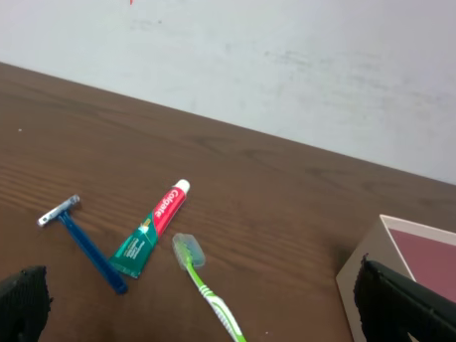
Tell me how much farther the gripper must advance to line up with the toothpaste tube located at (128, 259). 153mm
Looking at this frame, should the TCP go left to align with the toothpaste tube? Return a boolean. true
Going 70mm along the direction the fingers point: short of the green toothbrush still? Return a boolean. true
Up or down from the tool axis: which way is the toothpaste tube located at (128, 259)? down
